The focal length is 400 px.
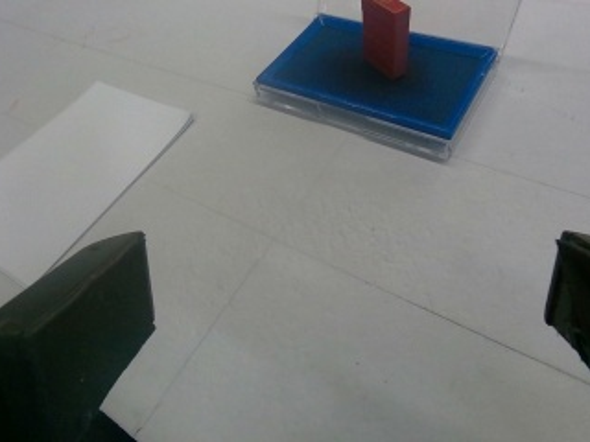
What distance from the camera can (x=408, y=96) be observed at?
0.773 ft

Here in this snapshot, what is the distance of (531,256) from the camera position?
0.184 metres

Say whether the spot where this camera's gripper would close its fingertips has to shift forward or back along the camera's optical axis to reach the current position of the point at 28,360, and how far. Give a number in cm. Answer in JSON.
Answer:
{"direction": "back", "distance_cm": 5.5}

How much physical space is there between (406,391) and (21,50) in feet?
1.422

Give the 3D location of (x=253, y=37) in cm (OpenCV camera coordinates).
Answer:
(-3.3, -15.0, 32.7)

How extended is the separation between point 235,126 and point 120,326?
0.208m

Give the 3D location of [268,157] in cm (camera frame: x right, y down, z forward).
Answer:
(-1.6, -3.9, 24.8)

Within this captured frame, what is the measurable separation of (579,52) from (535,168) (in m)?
0.110

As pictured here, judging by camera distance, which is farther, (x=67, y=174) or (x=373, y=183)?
(x=67, y=174)

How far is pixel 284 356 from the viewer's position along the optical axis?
17.8 cm

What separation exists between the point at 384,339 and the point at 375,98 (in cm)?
14.2

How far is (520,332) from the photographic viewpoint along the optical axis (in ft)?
0.547

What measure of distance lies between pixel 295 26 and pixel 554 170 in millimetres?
224

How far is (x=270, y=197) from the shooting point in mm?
229

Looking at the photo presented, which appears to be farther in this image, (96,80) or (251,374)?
(96,80)

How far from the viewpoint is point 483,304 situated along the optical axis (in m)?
0.176

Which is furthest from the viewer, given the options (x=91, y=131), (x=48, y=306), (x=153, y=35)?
(x=153, y=35)

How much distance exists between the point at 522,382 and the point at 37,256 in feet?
0.831

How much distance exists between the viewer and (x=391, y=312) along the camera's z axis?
0.181 meters

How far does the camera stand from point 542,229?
191 mm

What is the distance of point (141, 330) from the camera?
0.288 ft

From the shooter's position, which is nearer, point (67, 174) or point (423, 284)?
point (423, 284)

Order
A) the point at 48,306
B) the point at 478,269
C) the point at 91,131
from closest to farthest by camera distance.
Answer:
the point at 48,306 < the point at 478,269 < the point at 91,131

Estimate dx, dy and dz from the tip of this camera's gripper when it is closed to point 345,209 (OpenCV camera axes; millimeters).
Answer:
(14, -13, 105)

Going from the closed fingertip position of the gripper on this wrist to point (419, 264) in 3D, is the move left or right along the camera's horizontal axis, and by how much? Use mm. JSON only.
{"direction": "right", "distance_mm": 47}

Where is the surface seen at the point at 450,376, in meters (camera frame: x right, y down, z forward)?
(0.064, 0.064, 0.162)

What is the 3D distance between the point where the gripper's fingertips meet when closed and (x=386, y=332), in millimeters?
82
